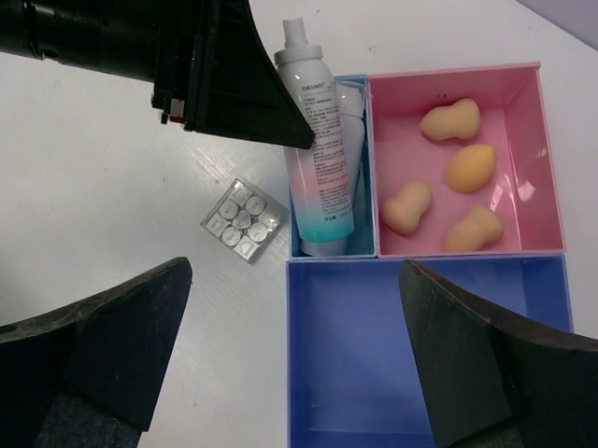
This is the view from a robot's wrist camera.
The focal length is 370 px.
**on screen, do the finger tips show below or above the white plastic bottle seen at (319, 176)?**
In the picture, the finger tips are below the white plastic bottle seen at (319, 176).

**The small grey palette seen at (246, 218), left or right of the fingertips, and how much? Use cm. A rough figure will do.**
Best guess: 6 centimeters left.

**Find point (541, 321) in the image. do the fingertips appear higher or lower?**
In the image, the fingertips appear higher than point (541, 321).

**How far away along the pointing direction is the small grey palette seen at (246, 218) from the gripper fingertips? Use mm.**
About 171 millimeters along the axis.

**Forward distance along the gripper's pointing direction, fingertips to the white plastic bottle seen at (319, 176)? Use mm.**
114 millimeters ahead.

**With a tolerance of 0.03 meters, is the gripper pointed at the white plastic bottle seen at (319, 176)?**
no

